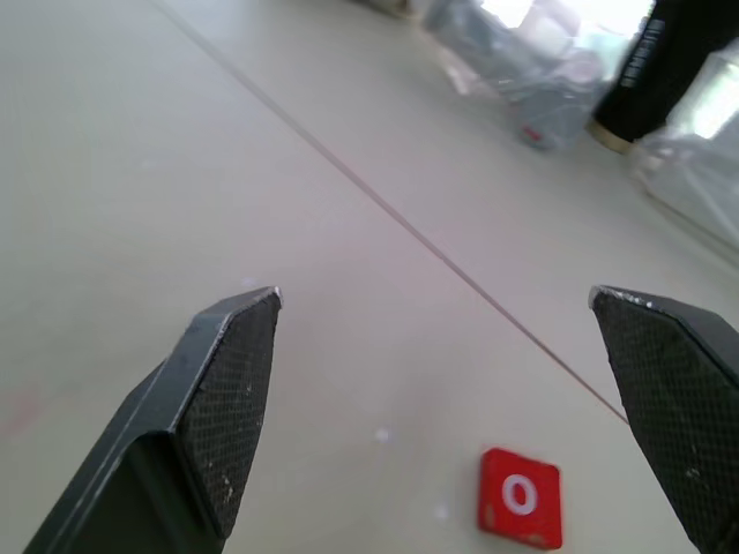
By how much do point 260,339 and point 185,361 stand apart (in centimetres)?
2.3

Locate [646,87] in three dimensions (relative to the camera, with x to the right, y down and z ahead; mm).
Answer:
(262, -175, 416)

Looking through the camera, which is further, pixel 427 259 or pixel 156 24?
pixel 156 24

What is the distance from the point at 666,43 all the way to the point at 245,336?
47.5 cm

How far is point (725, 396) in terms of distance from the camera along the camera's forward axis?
0.203 ft

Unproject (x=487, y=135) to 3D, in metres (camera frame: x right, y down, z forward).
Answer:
(0.113, -0.128, 0.413)

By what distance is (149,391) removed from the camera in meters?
0.062

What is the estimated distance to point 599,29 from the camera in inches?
17.46

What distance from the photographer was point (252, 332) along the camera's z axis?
0.084 m

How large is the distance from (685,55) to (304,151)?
0.354 metres

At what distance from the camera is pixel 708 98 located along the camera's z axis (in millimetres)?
400

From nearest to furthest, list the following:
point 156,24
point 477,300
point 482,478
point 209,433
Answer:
point 209,433, point 482,478, point 477,300, point 156,24

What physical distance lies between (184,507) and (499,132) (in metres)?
0.425

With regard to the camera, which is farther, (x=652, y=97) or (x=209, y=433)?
(x=652, y=97)

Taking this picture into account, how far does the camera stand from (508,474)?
0.179 metres

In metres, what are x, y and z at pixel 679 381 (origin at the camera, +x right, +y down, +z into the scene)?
(0.050, 0.017, 0.071)

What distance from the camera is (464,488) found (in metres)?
0.176

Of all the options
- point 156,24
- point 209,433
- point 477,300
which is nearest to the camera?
point 209,433

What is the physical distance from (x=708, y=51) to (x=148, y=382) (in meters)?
0.511

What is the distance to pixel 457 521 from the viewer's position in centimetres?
16.8

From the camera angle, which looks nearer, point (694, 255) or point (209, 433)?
point (209, 433)

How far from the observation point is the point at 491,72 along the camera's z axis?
0.421 m

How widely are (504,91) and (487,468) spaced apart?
0.351m
